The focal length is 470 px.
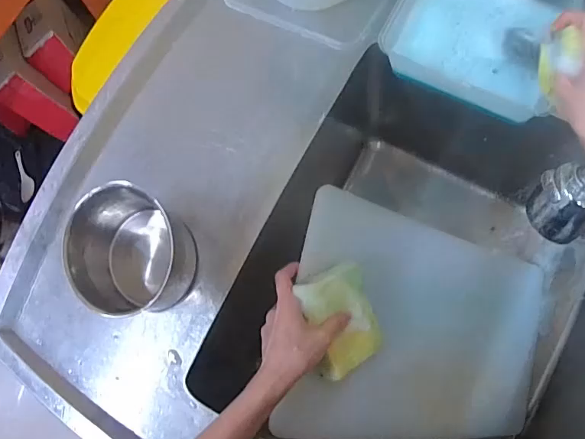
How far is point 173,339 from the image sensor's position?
0.473m

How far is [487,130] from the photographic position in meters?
0.617

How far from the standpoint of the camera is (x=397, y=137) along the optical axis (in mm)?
753

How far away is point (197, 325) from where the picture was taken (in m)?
0.475

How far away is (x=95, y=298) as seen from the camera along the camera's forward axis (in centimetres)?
51.2

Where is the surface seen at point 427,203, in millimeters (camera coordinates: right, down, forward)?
(223, -25, 762)

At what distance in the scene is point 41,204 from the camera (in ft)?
1.654

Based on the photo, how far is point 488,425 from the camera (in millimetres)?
623

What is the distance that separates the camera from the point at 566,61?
0.341 metres

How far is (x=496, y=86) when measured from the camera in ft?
1.504
